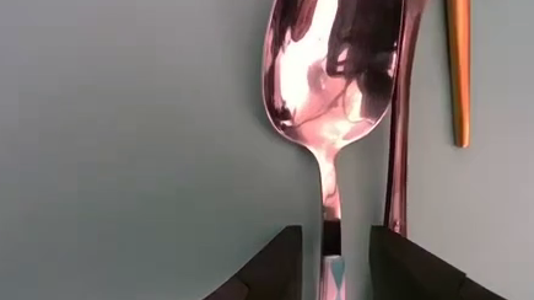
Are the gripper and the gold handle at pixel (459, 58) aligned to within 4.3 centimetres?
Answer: no
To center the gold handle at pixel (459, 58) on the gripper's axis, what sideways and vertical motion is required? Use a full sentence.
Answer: In the gripper's own frame, pointing the fingers straight at the gold handle at pixel (459, 58) calls for a shift of 3.8 centimetres right and 4.7 centimetres up.
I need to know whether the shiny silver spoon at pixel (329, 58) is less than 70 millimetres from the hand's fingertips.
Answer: yes
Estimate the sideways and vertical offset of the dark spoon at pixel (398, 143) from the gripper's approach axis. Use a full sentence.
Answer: To line the gripper up with the dark spoon at pixel (398, 143) in its own frame, it should move 1.8 centimetres right and 2.6 centimetres up.
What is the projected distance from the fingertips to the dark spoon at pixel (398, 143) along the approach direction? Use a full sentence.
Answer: Projected onto the approach axis, the distance from the fingertips to the dark spoon at pixel (398, 143) comes to 0.9 centimetres.
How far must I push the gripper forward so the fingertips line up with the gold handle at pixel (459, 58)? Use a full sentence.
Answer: Only counting the approach direction, the gold handle at pixel (459, 58) is forward of the fingertip plane by 2.5 centimetres.
